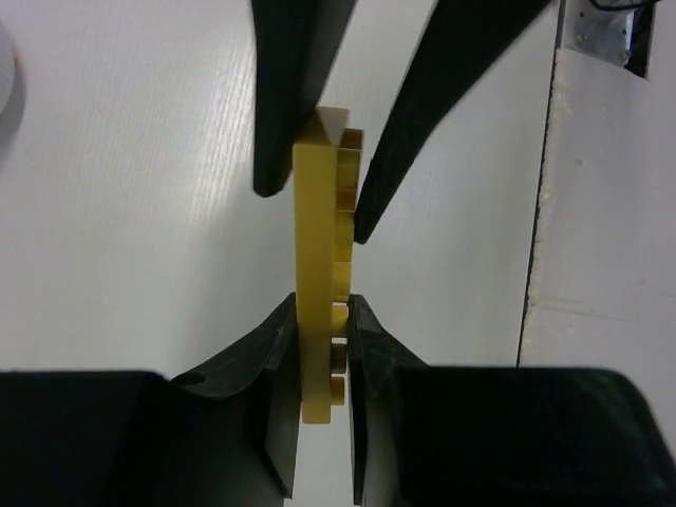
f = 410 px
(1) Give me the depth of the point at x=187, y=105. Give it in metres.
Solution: 0.34 m.
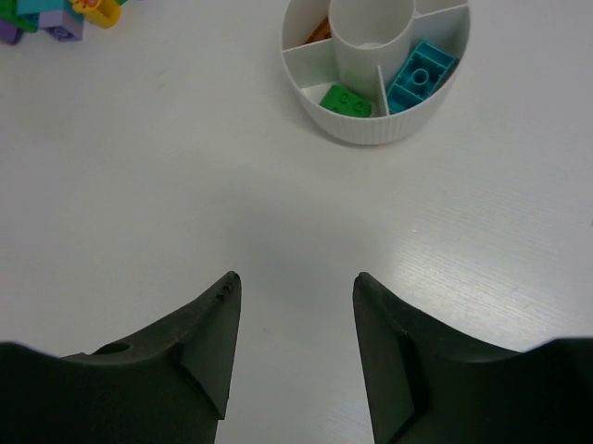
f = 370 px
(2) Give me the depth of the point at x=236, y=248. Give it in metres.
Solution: 0.38 m.
